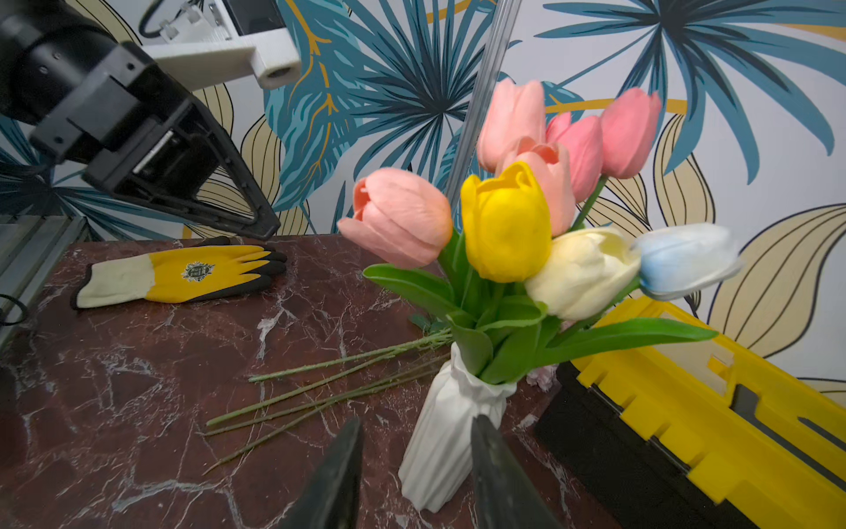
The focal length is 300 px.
In the pointing direction, the distance still to close between the jaws and the white vase is 8.9 centimeters.
Centering the claw on the white vase means moving it 1.6 centimeters right and 16.7 centimeters down.
In the plane at right angles to the fingers, the tool must move to align with the yellow tulip near 503,203 by 2.9 centimeters right and 5.9 centimeters up.
The gap from the gripper tips to the bloom near 401,223 is around 6.5 centimeters.
Depth-wise, along the approach, the yellow tulip near 503,203 lies in front of the fingers by 3.6 centimeters.
